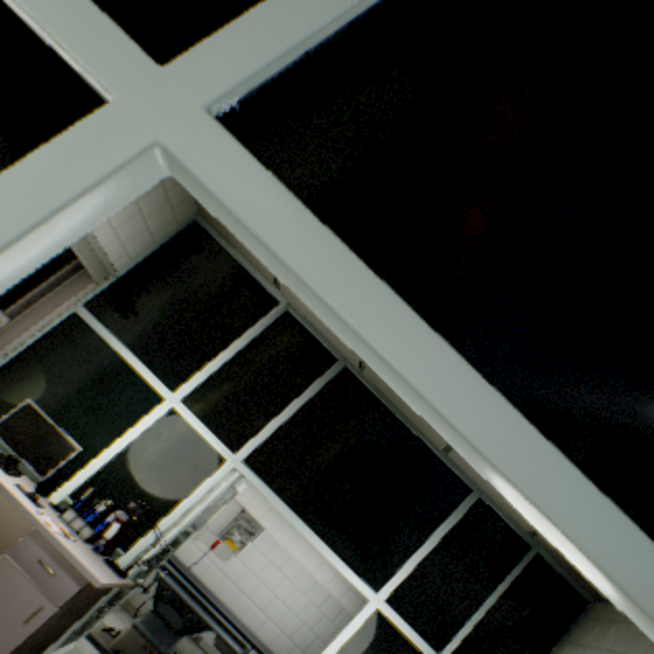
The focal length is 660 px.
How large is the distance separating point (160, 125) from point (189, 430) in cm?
492

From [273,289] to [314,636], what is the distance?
189 inches

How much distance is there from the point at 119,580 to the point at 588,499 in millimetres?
4717

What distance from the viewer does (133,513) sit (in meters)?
4.91

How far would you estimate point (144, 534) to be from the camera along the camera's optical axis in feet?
17.3

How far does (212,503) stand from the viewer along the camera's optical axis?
17.6ft

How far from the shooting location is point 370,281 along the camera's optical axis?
80cm

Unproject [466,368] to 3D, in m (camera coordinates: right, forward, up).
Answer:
(0.17, 0.76, -0.05)

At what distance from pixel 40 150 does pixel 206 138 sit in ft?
0.59

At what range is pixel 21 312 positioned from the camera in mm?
5765

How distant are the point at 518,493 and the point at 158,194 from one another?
5342 millimetres

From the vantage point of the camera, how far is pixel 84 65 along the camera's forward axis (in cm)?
90

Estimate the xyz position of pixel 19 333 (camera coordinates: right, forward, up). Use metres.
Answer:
(-2.30, 5.72, -0.12)

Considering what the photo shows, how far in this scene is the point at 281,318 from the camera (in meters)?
5.96

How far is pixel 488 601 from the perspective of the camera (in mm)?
5015

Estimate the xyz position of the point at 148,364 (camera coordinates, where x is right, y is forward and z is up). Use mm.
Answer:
(-1388, 5787, -361)

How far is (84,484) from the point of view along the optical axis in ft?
17.8
